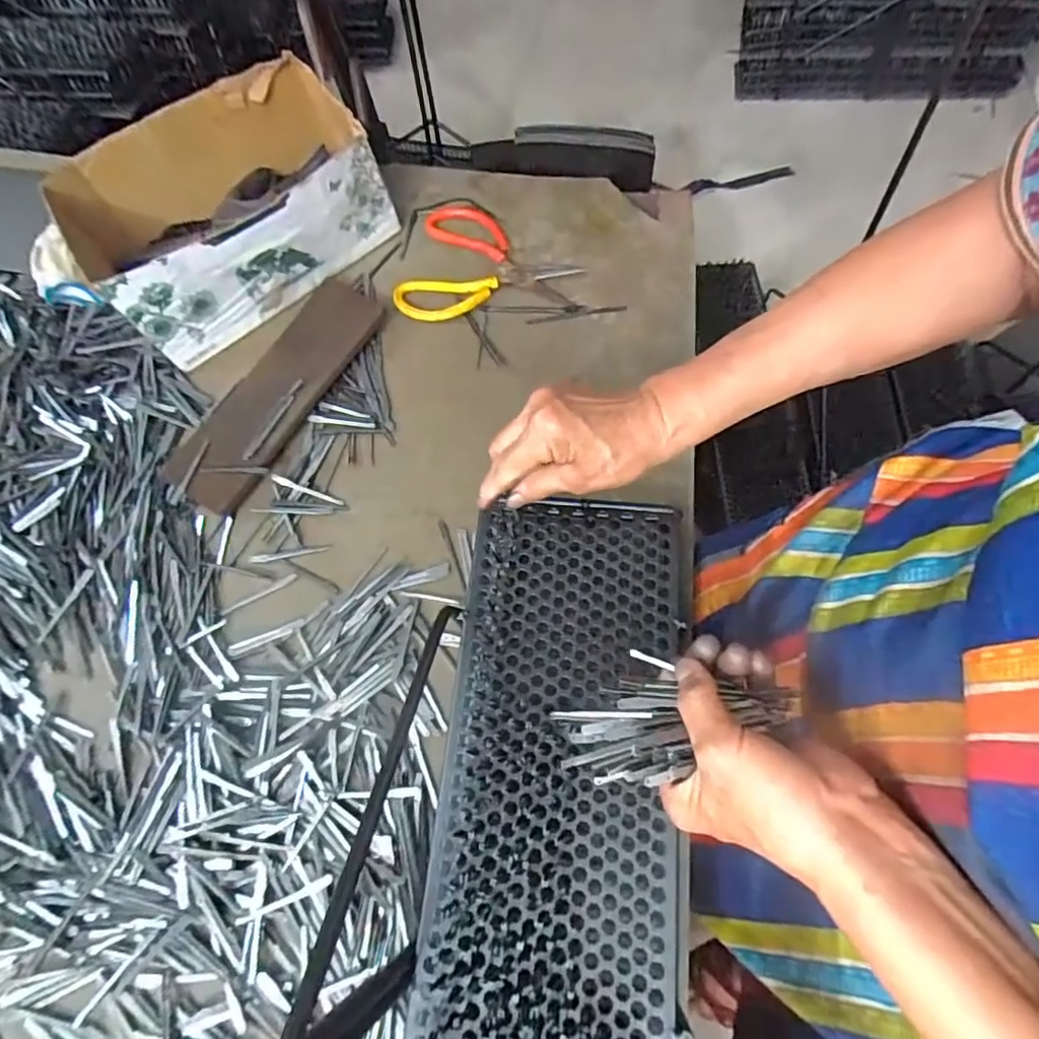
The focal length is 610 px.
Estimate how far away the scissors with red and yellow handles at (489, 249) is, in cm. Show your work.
Edge pixels: (392, 293), (583, 271)
True size ≈ 20.2 cm
Apparent size = √((583 − 392)² + (293 − 271)²) = 192 px
Depth = focal length × true size ÷ apparent size = 610 × 20.2 ÷ 192 = 64.2 cm
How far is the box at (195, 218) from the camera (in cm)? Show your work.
Edge pixels: (41, 294), (340, 99)
True size ≈ 37.2 cm
Apparent size = √((340 − 41)² + (294 − 99)²) = 357 px
Depth = focal length × true size ÷ apparent size = 610 × 37.2 ÷ 357 = 63.6 cm
